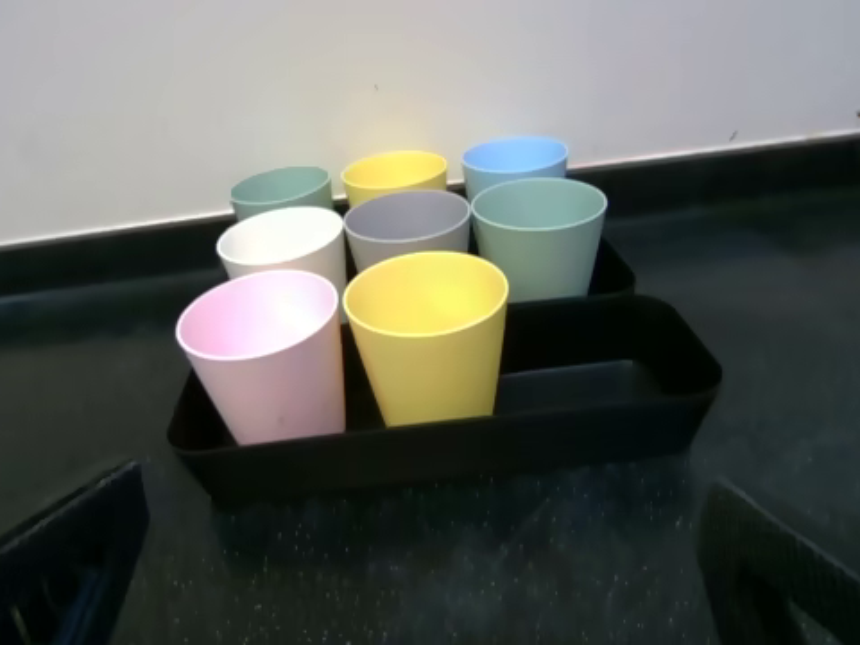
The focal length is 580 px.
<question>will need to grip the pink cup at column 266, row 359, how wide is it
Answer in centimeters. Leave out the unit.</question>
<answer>6.5</answer>
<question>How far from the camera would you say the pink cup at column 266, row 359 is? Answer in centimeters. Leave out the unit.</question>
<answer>24.1</answer>
